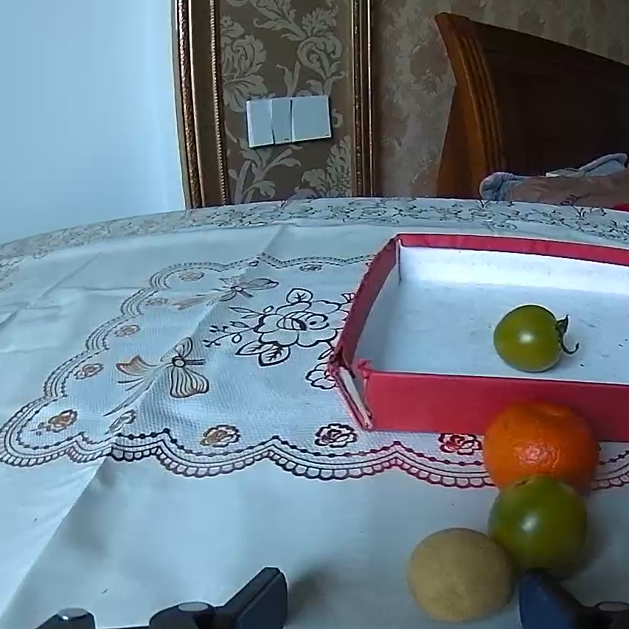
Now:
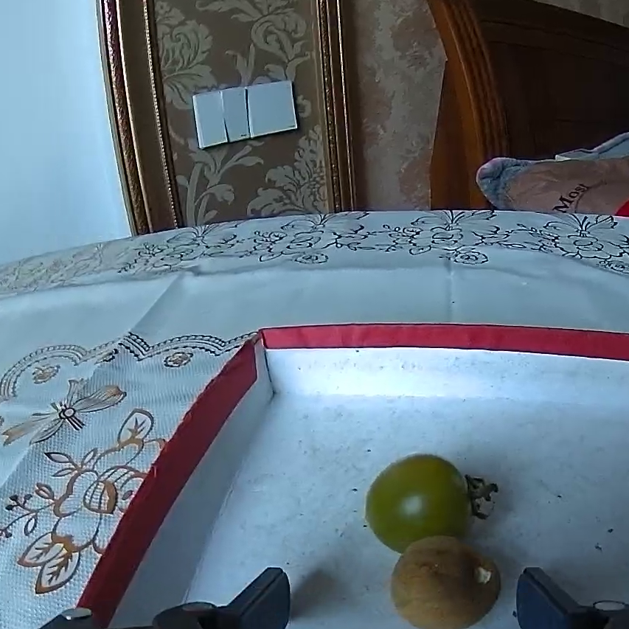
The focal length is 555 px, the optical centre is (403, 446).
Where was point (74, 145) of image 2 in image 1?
[141, 134]
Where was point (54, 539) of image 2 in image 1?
[262, 343]
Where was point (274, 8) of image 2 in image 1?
[317, 31]
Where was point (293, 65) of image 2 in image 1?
[330, 82]
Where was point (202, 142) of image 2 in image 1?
[251, 142]
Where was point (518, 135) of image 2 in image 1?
[515, 153]
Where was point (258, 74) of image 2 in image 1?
[301, 87]
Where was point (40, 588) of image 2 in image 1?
[262, 363]
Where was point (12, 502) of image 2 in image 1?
[214, 329]
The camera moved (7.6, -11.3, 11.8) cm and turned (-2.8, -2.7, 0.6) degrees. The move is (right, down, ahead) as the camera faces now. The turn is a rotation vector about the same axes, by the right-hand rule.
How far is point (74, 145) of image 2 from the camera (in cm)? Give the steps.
Match in image 1: (141, 134)
Lens distortion: too large to triangulate
Depth by eye ~ 63.0 cm
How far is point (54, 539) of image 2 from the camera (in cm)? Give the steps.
Match in image 1: (262, 343)
Lens distortion: too large to triangulate
Depth by eye ~ 19.4 cm
